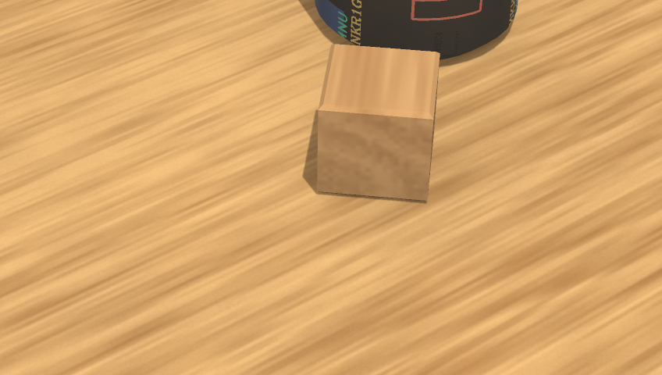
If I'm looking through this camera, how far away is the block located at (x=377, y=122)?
43.3 cm
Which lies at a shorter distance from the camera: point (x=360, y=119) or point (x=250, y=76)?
Point (x=360, y=119)
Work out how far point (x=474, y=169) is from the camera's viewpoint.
46.4 cm
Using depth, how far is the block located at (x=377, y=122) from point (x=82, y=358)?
10.8 cm
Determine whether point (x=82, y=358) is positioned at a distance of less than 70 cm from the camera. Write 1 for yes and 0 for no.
1
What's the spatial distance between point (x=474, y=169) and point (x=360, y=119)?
4.9 cm
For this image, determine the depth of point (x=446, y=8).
48.8 cm
